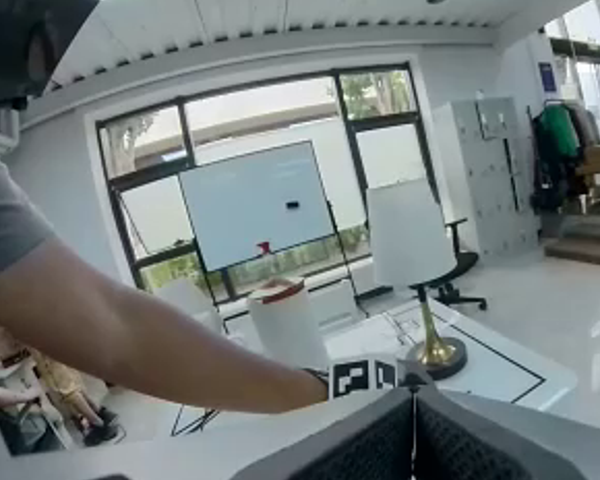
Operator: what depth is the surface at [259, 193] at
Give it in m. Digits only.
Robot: 2.855
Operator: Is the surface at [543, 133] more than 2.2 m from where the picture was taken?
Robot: Yes.
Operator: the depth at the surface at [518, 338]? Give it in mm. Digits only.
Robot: 1700
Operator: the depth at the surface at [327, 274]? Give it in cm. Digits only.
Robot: 348.3
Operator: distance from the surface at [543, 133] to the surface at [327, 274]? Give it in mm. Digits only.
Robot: 3139
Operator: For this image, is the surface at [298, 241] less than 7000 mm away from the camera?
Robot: Yes.
